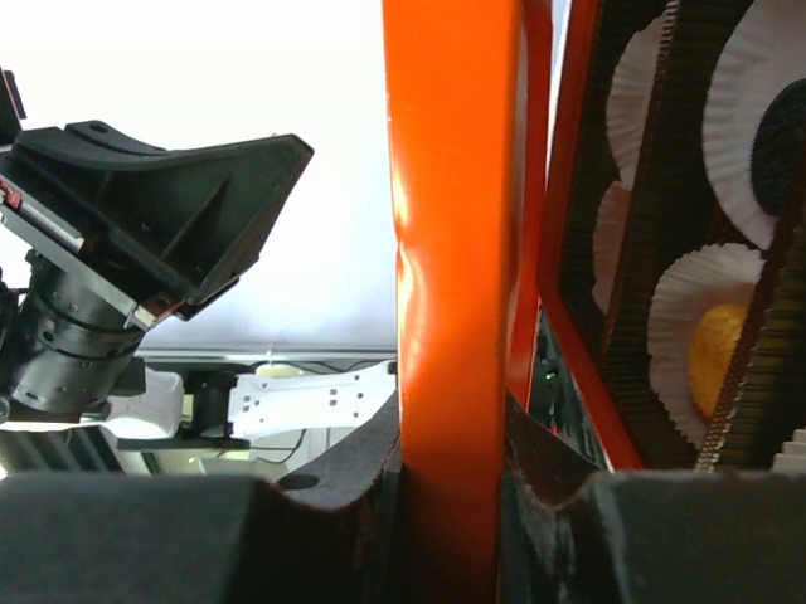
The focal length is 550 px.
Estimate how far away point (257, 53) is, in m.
0.600
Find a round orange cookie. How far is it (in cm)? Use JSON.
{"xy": [719, 327], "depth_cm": 23.0}
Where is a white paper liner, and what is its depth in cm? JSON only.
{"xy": [712, 277], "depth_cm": 23.3}
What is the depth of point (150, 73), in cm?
60.8
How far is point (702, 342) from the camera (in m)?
0.243
